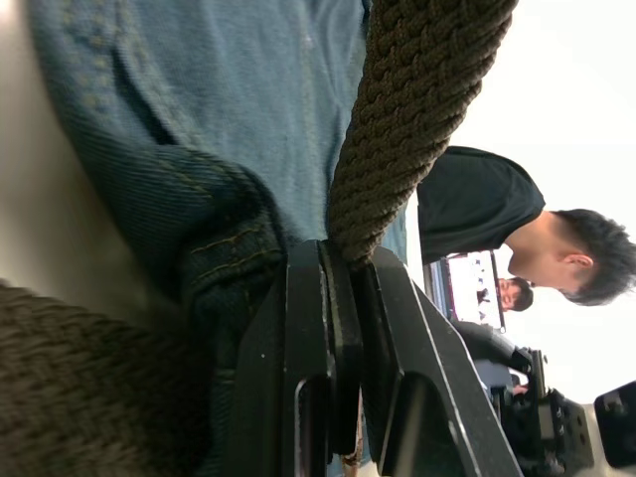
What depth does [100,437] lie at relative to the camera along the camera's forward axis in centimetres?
7.1

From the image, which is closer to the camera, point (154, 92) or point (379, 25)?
point (379, 25)

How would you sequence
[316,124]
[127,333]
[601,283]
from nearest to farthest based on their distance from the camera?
[127,333] < [316,124] < [601,283]

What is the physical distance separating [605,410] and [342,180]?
276 mm

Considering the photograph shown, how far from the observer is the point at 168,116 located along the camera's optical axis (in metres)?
0.10

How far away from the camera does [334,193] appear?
76 millimetres

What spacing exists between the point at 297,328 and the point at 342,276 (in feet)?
0.05

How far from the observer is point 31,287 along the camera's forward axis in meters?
0.07

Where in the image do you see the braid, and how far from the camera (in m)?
(417, 119), 0.061 m

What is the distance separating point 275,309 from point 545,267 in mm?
1045

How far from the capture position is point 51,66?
0.08 metres

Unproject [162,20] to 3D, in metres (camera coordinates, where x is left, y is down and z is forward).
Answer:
(0.041, -0.060, 0.106)

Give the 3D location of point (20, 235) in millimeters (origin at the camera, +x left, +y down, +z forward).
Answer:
(55, 0, 73)

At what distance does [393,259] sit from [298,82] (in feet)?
0.49

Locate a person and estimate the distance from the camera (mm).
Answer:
(536,238), 936 mm

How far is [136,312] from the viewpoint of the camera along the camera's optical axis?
0.09 meters

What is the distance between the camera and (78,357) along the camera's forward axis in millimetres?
72

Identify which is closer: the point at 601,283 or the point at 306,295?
the point at 306,295

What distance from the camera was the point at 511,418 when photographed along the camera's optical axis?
0.788 feet
